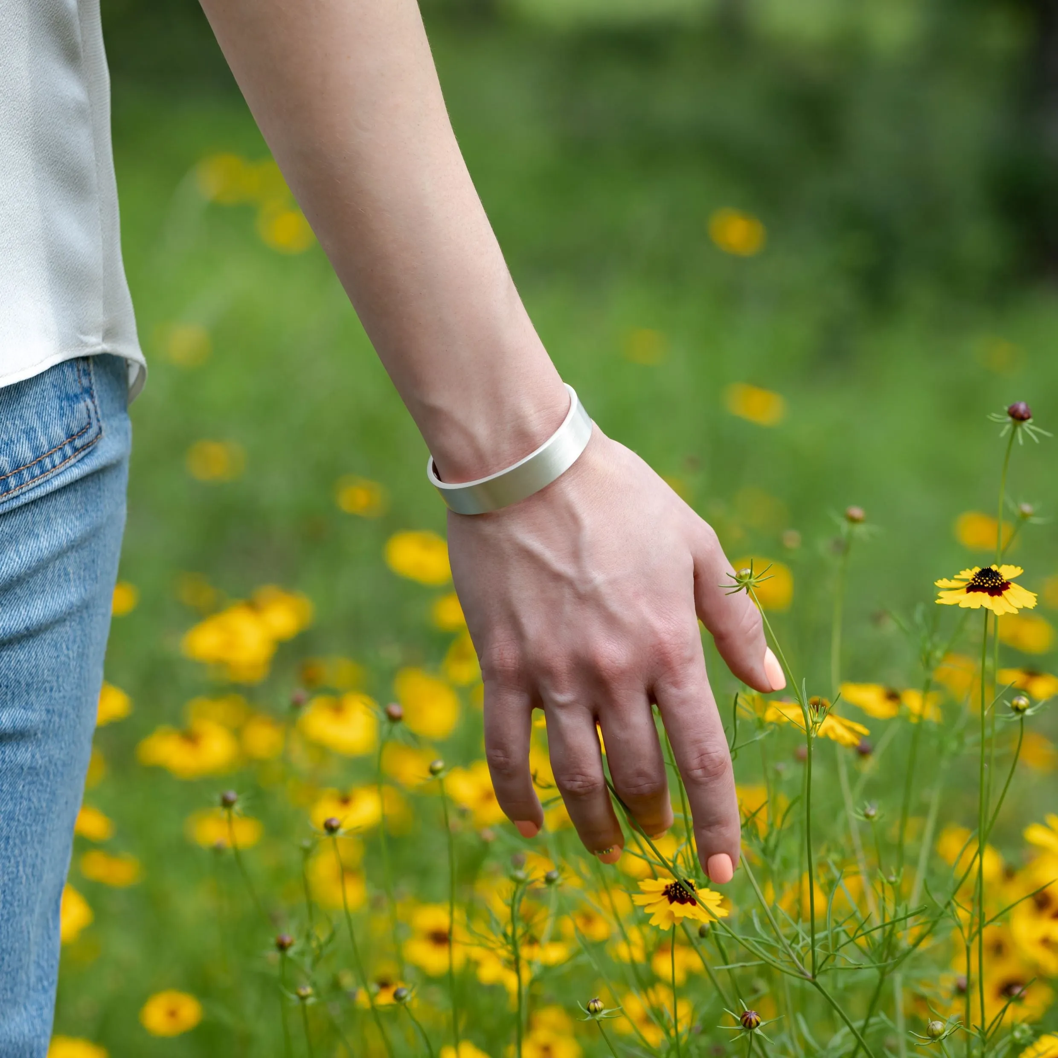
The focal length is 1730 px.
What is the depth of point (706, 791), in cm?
61.3
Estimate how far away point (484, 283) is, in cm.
59.4
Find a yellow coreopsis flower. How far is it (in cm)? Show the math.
Pixel: (986, 589)
Edge pixels: (937, 585), (1035, 594)
Apparent span = √((1035 − 937)² + (594 − 585)²) = 98 px
Real span ≈ 3.8 cm
Distance from the camera = focal length × real span ÷ apparent span = 1730 × 3.8 ÷ 98 = 67.1 cm
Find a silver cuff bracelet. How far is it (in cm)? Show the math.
Pixel: (521, 471)
Edge pixels: (450, 507), (589, 431)
Apparent span = √((589 − 450)² + (507 − 431)²) = 158 px
Real span ≈ 5.6 cm
Distance from the camera = focal length × real span ÷ apparent span = 1730 × 5.6 ÷ 158 = 61.3 cm
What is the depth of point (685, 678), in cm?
59.9
